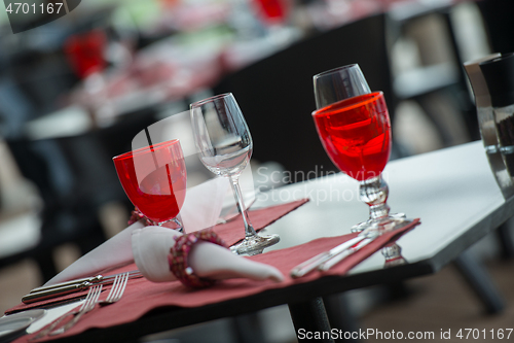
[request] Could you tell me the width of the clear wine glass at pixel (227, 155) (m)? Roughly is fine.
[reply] 0.06
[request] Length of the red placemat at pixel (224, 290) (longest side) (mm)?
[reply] 408
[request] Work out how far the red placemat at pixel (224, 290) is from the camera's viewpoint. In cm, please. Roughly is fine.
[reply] 84
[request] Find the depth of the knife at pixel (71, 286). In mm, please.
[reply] 1013
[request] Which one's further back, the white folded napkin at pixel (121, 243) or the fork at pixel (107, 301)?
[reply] white folded napkin
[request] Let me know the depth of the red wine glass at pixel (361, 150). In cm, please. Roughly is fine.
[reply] 92
